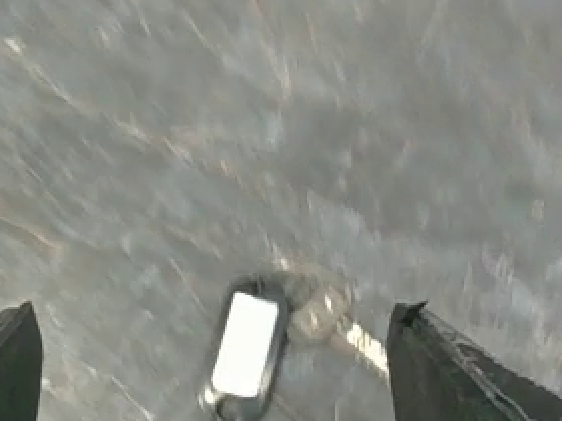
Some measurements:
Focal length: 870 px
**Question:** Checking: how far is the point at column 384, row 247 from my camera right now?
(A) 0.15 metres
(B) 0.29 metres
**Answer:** B

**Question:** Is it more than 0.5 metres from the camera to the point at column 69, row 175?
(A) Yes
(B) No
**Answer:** B

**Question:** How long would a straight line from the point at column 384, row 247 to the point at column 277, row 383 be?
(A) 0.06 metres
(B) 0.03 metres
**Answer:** A

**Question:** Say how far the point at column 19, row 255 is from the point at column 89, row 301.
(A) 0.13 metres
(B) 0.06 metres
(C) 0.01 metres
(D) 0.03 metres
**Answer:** D

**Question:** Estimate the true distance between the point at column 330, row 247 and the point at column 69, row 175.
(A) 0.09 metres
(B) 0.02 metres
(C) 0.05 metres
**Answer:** A

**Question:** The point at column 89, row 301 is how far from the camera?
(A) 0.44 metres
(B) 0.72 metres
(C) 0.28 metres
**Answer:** C

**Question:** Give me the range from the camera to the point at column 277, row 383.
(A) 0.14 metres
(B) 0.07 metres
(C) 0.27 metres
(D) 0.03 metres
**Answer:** C

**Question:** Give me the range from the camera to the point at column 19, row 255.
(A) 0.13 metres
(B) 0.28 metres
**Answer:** B

